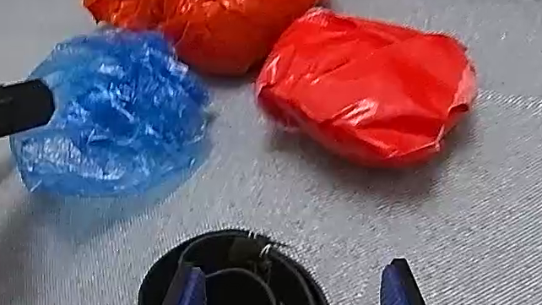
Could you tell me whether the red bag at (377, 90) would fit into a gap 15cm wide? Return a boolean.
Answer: True
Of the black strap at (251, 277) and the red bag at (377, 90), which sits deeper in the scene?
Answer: red bag
